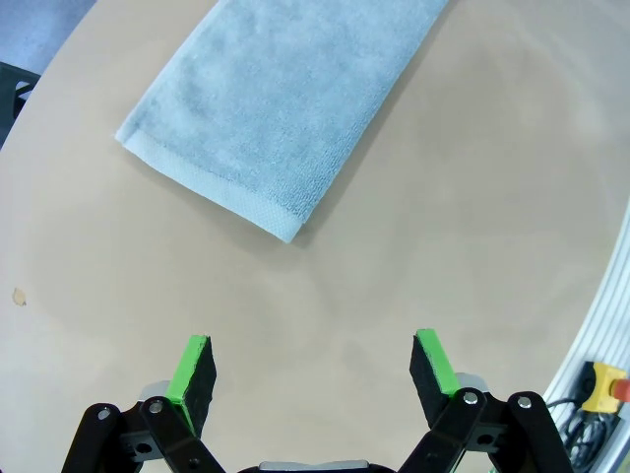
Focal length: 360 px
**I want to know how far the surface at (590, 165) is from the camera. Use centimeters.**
I'd say 29.2 cm.

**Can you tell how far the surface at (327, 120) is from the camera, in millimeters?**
It's 268 mm away.

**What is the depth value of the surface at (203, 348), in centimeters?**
Approximately 12.4 cm.

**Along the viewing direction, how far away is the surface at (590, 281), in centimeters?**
Approximately 29.5 cm.

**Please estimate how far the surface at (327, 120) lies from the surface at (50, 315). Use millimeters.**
About 293 mm apart.

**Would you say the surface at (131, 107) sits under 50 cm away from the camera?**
yes

